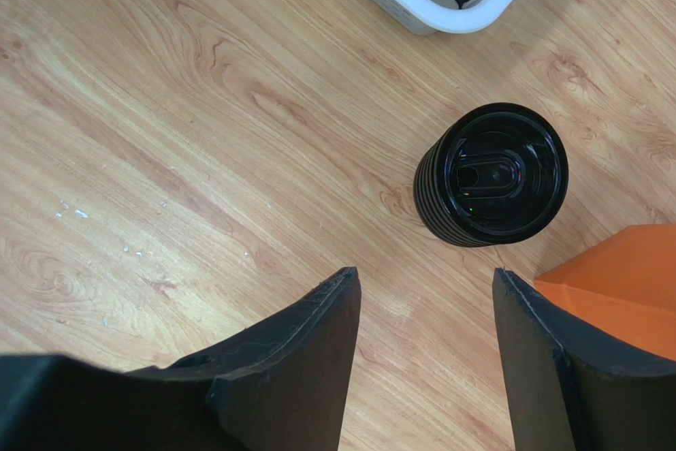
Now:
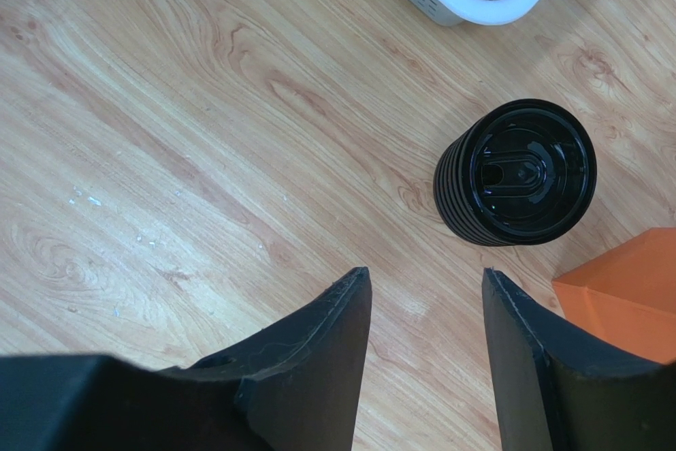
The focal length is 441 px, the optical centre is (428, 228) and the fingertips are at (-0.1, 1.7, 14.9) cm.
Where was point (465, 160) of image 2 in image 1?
[439, 164]
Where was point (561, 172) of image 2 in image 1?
[535, 173]
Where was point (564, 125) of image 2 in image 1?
[534, 126]
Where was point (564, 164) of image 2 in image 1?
[537, 165]
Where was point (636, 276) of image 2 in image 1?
[617, 272]
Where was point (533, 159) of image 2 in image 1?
[507, 160]
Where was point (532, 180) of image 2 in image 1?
[506, 181]
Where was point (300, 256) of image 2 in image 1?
[285, 262]
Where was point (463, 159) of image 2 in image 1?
[437, 163]
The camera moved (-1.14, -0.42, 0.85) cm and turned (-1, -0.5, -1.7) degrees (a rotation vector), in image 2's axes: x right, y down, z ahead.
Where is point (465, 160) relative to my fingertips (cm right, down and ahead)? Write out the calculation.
Same point in image 1: (439, 164)
Lens distortion: small
With the camera's turn undone = (439, 164) rotated by (1, 0.5, 1.7) degrees = (445, 157)
Shift in x = 445 − 465 = -20 px
Pixels from centre = 445 − 428 = 17 px
Depth = (focal length × move right − pixels from centre × move ahead) / shift = (441 × (-1.14) − 17 × 0.85) / (-20) = (-502.74 − 14.45) / (-20) = -517.19 / (-20) = 25.9 cm
Right of the camera = (x − centre x) × depth / focal length = (465 − 428) × 25.9 / 441 = 2.2 cm
Down from the camera = (y − centre y) × depth / focal length = (160 − 228) × 25.9 / 441 = -4.0 cm
From the fingertips = (right, down, depth) − fingertips = (2.2, -4.0, 25.9) − (-0.1, 1.7, 14.9) = (2.3, -5.7, 11.0) cm
Between the fingers? no
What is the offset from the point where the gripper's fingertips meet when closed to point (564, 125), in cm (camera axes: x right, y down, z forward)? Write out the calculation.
Same point in image 1: (534, 126)
Lens distortion: small
With the camera's turn undone = (534, 126) rotated by (1, 0.5, 1.7) degrees = (542, 121)
Shift in x = 542 − 564 = -22 px
Pixels from centre = 542 − 428 = 114 px
Depth = (focal length × move right − pixels from centre × move ahead) / shift = (441 × (-1.14) − 114 × 0.85) / (-22) = (-502.74 − 96.9) / (-22) = -599.64 / (-22) = 27.3 cm
Right of the camera = (x − centre x) × depth / focal length = (564 − 428) × 27.3 / 441 = 8.4 cm
Down from the camera = (y − centre y) × depth / focal length = (125 − 228) × 27.3 / 441 = -6.4 cm
From the fingertips = (right, down, depth) − fingertips = (8.4, -6.4, 27.3) − (-0.1, 1.7, 14.9) = (8.5, -8.1, 12.4) cm
Between the fingers? no
